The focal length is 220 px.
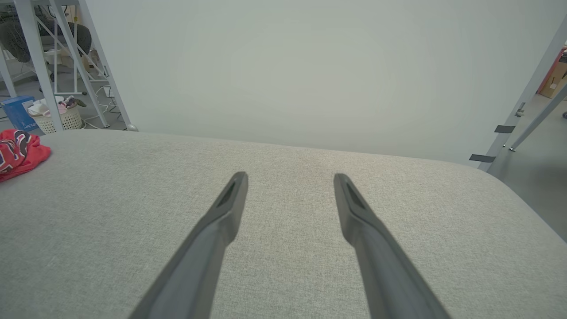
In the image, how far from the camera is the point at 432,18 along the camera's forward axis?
446 millimetres

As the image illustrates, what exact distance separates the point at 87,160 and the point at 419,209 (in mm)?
574

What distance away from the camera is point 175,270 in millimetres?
61

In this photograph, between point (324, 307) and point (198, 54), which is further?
point (198, 54)

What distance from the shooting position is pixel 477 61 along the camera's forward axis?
1.543 ft

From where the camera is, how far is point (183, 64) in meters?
0.624

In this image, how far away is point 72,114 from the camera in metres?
1.241

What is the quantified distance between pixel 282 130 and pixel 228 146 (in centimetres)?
25.3

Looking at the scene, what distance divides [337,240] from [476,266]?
0.159 m

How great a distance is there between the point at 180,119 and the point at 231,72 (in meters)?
0.266

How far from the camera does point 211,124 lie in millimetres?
720

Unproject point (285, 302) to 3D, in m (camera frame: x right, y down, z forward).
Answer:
(0.002, 0.138, 0.207)

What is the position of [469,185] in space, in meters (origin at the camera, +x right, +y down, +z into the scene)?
(0.329, 0.047, 0.374)

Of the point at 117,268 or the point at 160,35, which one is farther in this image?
the point at 160,35

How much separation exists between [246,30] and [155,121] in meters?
0.469

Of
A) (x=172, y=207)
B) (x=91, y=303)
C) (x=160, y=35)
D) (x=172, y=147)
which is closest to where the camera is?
(x=91, y=303)

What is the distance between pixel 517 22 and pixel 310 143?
530mm

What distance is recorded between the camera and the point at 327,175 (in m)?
0.373

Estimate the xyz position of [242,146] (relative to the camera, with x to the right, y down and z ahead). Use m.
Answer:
(-0.084, -0.026, 0.461)

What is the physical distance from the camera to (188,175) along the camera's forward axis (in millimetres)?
358

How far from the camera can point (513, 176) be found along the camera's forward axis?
1.066 metres

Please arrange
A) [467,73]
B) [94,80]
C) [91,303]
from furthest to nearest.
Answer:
[94,80]
[467,73]
[91,303]

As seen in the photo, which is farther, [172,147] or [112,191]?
[172,147]
